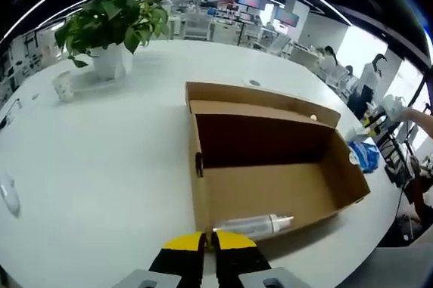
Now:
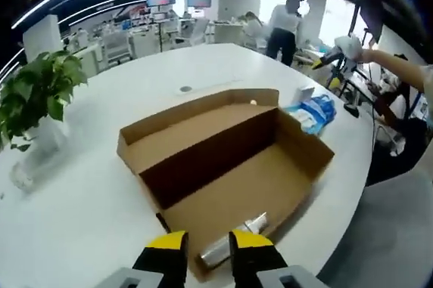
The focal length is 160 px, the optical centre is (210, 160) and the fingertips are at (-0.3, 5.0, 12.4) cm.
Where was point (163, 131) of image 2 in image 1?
[224, 103]
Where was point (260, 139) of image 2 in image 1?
[308, 151]
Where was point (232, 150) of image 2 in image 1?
[282, 145]
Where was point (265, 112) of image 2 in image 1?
[323, 126]
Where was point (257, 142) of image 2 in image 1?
[306, 153]
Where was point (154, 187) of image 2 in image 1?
[202, 138]
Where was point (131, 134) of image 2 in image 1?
[194, 92]
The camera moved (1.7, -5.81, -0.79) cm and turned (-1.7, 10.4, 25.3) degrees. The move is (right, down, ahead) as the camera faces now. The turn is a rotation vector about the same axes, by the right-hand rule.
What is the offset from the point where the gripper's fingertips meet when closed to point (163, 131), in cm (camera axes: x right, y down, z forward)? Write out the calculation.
Match in image 1: (224, 103)
Lens distortion: too large to triangulate
Estimated depth ≈ 32.8 cm
Right of the camera ≈ -10.1 cm
Down from the camera ≈ -6.2 cm
Offset = (right, down, depth) - fingertips = (-10.1, -6.2, 32.8) - (-0.3, 5.0, 12.4) = (-9.8, -11.2, 20.4) cm
Is that point where the fingertips would close? no
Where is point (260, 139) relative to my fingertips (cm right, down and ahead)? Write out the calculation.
Match in image 1: (308, 151)
Lens distortion: too large to triangulate
Estimated depth ≈ 32.7 cm
Right of the camera ≈ 10.6 cm
Down from the camera ≈ -4.6 cm
Offset = (right, down, depth) - fingertips = (10.6, -4.6, 32.7) - (-0.3, 5.0, 12.4) = (10.9, -9.6, 20.3) cm
Is that point where the fingertips would close? no
